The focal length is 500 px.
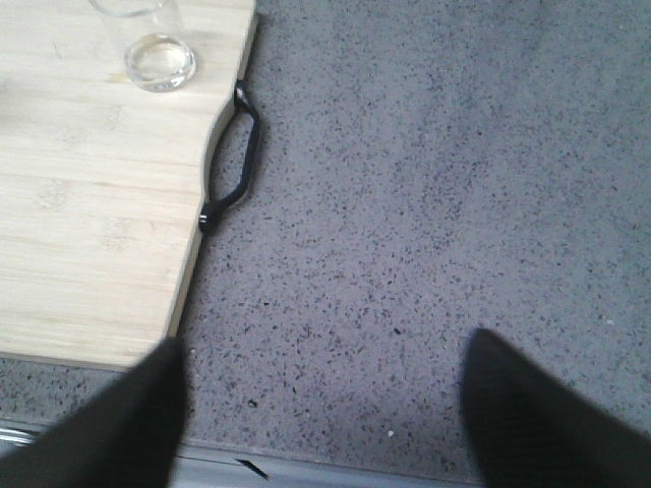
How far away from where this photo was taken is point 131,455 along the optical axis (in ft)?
0.272

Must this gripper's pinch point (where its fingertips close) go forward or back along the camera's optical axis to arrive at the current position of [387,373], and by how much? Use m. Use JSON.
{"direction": "forward", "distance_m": 0.139}

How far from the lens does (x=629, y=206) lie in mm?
309

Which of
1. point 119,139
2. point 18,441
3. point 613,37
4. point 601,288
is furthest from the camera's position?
point 613,37

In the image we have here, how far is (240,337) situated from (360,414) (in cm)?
7.3

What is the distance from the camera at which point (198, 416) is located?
0.243 metres

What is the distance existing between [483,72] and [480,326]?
19.5 cm

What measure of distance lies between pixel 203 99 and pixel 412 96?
0.469ft

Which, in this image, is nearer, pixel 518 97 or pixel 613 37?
pixel 518 97

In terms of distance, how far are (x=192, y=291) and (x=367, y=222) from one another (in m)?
0.109

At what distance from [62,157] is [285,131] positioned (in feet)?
0.445

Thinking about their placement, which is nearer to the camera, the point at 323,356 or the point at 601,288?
the point at 323,356

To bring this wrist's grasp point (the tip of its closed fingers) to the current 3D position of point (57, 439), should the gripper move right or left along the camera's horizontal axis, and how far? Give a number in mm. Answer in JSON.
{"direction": "left", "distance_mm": 41}

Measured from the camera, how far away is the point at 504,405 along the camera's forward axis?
0.094 m

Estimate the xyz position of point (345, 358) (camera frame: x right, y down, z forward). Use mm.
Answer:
(8, 65, 259)

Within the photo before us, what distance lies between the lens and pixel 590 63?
1.215 ft

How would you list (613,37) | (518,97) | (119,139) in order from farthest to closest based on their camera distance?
(613,37)
(518,97)
(119,139)

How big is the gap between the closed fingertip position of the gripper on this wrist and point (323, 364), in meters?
0.145

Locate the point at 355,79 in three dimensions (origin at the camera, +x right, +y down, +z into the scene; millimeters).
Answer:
(19, -110, 358)

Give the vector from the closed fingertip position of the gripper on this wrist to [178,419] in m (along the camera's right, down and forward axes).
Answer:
(-0.032, 0.007, -0.012)

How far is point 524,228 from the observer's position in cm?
30.0

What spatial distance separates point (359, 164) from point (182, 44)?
140 millimetres

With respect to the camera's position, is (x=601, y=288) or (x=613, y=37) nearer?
(x=601, y=288)

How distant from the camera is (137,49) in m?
0.303

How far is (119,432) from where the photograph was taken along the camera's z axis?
0.257 feet

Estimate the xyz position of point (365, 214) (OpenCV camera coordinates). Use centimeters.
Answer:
(2.2, -1.2, 30.3)

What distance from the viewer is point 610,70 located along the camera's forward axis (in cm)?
36.7
